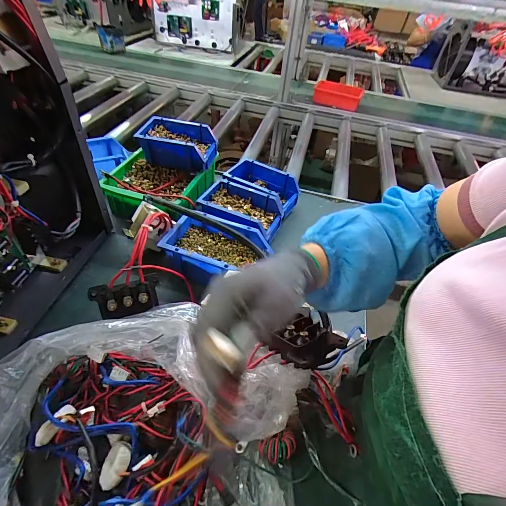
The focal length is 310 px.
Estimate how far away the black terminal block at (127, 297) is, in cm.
46.4
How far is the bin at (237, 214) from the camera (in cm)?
64.3
